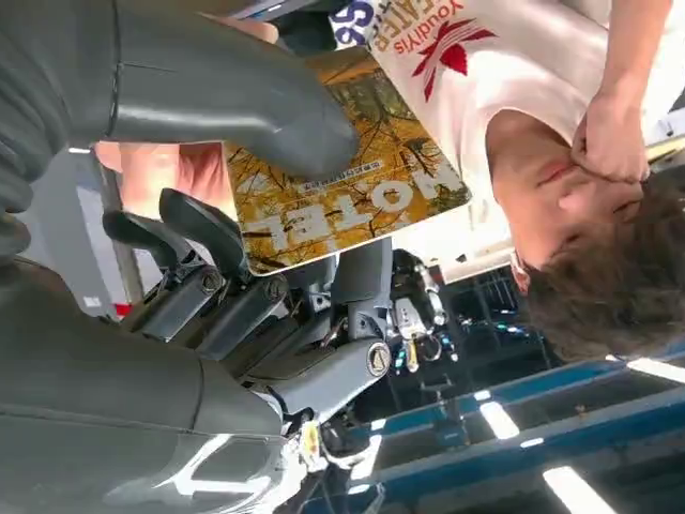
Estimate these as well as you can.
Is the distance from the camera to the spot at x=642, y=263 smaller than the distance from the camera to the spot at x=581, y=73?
yes
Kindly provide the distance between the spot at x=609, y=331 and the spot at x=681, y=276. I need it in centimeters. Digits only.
8.6
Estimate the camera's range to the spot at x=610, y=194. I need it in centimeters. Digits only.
52.3
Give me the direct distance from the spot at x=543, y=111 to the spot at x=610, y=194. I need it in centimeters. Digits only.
17.1
